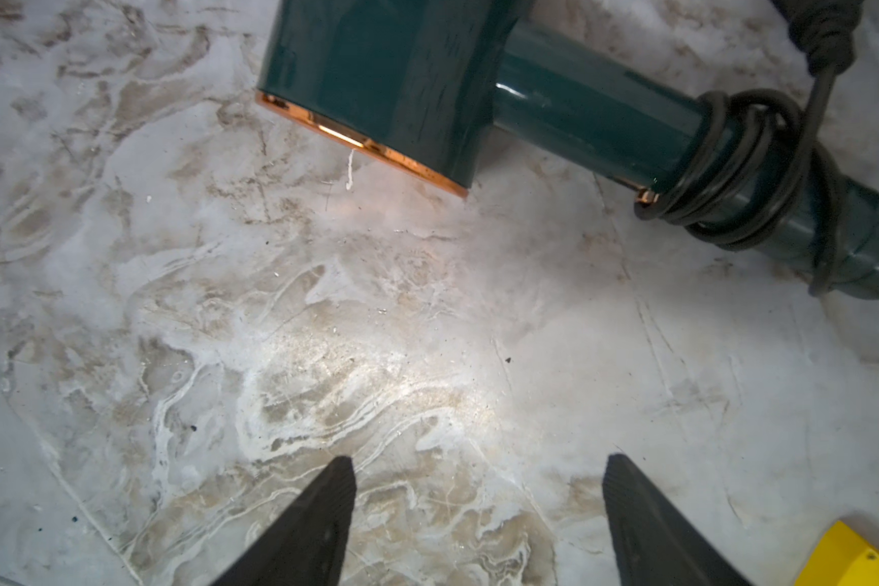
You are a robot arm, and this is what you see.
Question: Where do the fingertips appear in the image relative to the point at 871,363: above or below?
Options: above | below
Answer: below

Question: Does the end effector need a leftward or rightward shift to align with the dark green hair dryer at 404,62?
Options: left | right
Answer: left

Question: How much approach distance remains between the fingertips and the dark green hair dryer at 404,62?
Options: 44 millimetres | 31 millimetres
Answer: 44 millimetres

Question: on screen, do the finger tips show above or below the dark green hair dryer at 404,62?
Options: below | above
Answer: below

